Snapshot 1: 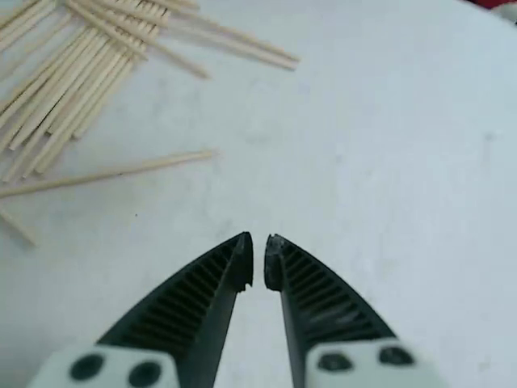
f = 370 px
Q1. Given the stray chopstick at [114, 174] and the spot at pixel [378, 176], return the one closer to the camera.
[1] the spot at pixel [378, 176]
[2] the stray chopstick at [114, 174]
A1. [2]

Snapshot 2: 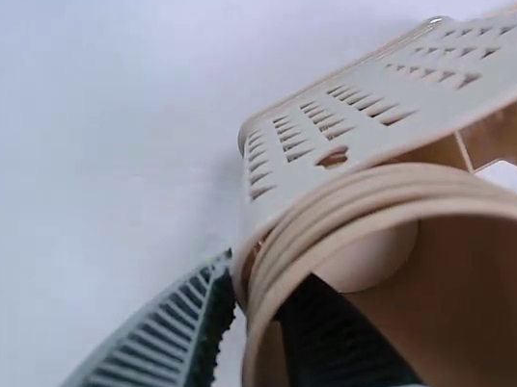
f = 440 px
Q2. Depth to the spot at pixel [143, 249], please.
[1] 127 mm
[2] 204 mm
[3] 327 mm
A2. [3]

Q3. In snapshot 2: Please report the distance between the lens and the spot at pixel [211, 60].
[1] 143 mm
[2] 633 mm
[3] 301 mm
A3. [3]

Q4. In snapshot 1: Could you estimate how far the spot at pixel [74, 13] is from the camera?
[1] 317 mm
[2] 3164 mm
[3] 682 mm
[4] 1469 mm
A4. [1]

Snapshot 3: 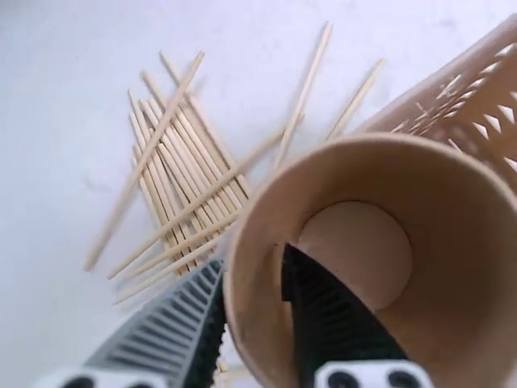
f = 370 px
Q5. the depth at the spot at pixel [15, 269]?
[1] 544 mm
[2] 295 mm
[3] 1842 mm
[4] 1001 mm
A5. [2]

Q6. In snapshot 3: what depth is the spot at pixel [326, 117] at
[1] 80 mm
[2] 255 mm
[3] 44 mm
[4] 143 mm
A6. [2]

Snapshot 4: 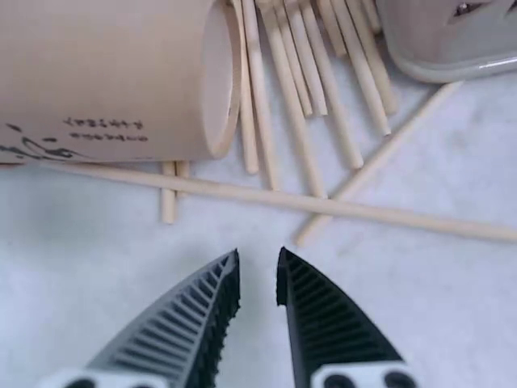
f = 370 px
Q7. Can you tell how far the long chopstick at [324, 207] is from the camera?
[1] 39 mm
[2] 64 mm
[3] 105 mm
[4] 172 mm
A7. [4]

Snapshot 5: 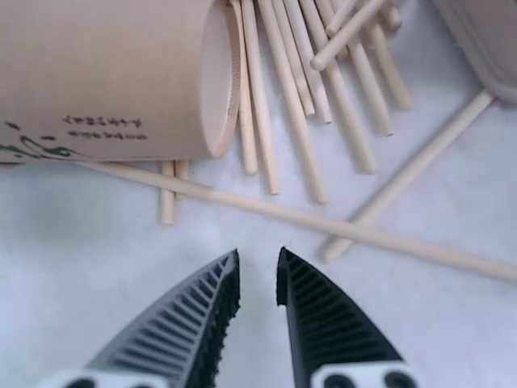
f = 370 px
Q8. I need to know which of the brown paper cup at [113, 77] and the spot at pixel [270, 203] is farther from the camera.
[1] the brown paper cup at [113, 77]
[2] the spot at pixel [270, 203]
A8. [2]

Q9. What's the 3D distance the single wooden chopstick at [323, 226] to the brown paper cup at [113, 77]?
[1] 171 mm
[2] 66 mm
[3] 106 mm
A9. [3]

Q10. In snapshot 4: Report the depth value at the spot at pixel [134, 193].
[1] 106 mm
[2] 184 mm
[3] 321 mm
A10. [2]

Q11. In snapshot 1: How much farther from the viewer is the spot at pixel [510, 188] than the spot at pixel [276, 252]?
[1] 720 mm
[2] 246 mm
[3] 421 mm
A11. [2]

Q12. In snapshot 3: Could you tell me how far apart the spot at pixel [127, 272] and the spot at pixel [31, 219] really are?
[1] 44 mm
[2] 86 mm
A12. [2]

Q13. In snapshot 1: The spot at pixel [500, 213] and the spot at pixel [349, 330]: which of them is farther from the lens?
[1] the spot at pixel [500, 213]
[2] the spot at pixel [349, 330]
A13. [1]

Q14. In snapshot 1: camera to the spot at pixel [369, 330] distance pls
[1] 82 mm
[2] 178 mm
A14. [1]

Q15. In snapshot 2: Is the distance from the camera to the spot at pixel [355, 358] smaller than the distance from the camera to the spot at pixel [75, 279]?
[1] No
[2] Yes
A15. [2]

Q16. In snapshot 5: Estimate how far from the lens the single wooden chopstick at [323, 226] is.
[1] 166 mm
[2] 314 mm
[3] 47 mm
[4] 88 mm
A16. [1]

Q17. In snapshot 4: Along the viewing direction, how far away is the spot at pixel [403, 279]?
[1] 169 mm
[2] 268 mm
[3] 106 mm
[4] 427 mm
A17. [1]

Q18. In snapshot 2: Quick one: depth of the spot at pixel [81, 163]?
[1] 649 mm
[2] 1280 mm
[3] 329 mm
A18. [3]

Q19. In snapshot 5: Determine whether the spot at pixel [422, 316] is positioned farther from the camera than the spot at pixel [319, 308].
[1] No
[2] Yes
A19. [2]

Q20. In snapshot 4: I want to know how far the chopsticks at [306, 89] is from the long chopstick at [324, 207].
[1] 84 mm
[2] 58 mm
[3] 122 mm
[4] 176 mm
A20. [2]

